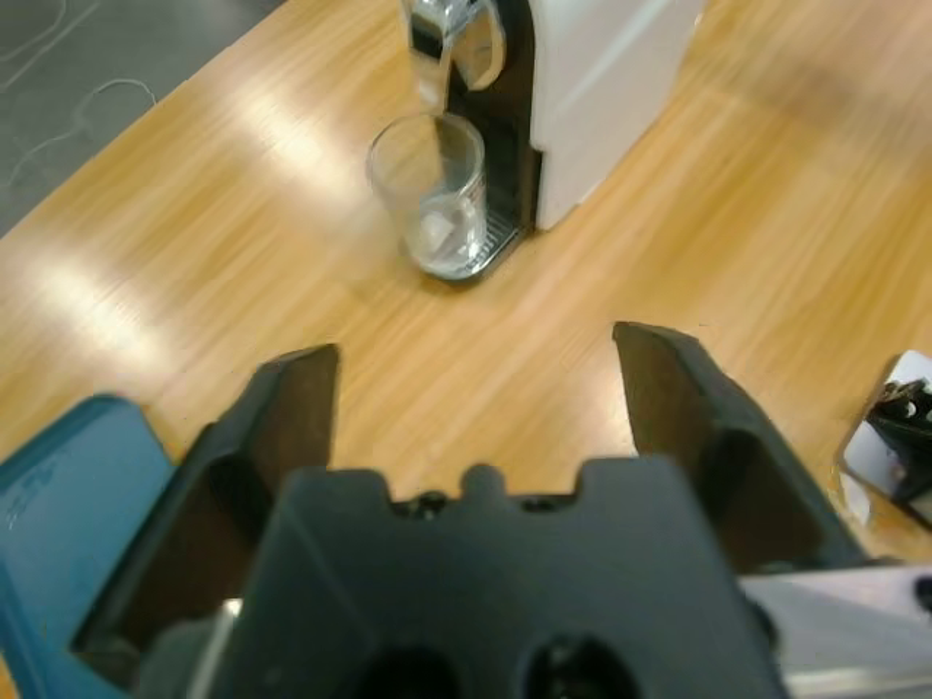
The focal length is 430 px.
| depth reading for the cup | 0.315 m |
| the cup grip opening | 0.068 m |
